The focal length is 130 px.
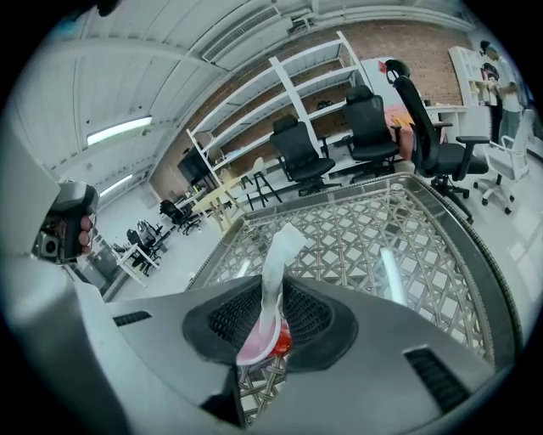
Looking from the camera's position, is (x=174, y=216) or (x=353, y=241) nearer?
(x=353, y=241)

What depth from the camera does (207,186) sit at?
3301 mm

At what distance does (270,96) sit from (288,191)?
1.808m

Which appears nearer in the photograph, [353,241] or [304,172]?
[353,241]

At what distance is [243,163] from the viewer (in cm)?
277.8

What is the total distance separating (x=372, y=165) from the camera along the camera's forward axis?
4.610ft

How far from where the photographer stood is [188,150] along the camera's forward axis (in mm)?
2591

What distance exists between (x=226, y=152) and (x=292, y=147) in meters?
1.847

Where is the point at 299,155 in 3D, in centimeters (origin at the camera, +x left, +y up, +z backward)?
(-37.1, 78.6, -161.4)

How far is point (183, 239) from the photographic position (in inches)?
124.19

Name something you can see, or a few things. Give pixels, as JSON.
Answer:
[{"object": "thin white straw", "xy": [277, 251]}, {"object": "small pink round cup", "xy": [257, 347]}]

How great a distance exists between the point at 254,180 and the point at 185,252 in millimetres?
2079

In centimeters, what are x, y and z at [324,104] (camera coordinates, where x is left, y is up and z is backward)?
(-75.1, 154.9, -141.3)

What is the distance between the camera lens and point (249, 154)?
2.619 m

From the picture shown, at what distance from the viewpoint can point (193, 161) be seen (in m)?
2.647

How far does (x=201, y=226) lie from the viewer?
3190mm

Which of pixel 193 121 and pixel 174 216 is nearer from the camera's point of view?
pixel 193 121

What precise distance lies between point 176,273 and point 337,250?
2.606 meters
